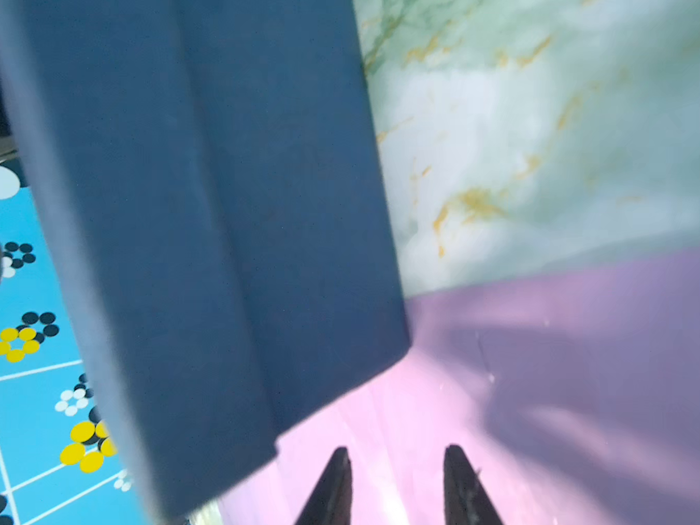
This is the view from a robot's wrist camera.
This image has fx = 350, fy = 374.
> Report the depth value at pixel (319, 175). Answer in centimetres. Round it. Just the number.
10
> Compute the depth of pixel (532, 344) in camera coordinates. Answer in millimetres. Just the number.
82
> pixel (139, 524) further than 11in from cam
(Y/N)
Y.
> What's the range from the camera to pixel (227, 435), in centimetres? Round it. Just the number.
8
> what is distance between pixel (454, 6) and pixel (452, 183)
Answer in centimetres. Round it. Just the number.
4
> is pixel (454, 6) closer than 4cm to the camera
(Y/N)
N.
